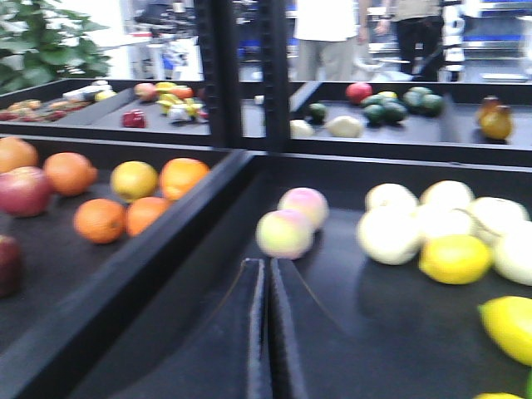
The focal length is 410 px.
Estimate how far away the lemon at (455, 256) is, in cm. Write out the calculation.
Real span ~ 6.4 cm
Edges: (455, 234), (455, 283)
Apparent span = 283 - 234 = 49 px
Depth = focal length * real span / apparent span = 410 * 6.4 / 49 = 53.6 cm
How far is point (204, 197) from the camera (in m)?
0.682
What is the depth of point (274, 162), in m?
0.864
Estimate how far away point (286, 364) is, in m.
0.074
